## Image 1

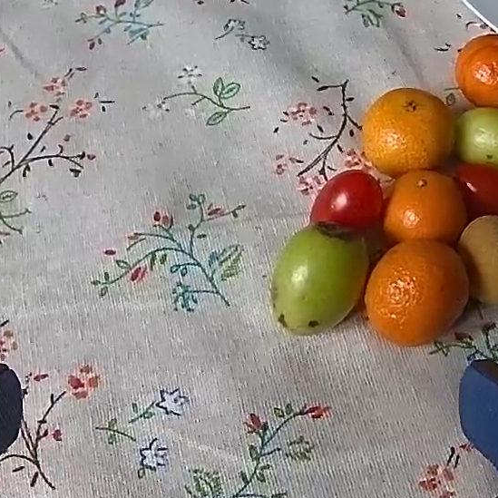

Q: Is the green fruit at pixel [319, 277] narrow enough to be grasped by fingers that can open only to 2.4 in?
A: yes
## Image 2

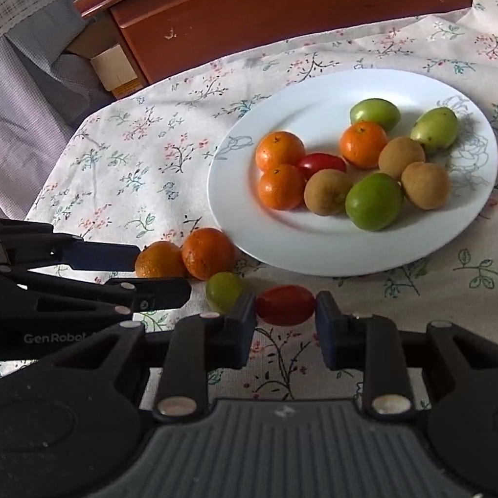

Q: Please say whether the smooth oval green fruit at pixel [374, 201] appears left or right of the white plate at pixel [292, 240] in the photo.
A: right
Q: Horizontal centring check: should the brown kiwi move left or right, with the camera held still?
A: left
